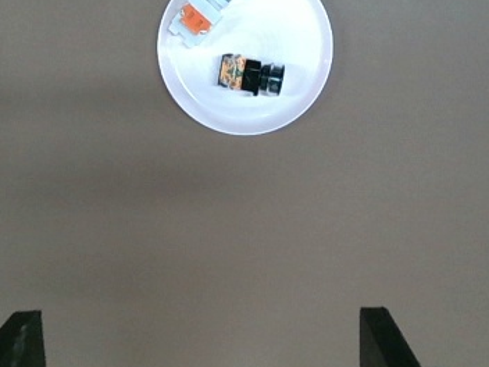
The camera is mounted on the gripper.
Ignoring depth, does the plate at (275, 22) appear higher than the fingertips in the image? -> Yes.
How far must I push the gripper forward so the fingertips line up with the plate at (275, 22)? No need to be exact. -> 0.42 meters ahead.
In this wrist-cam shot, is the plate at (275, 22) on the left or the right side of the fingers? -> Looks like right.
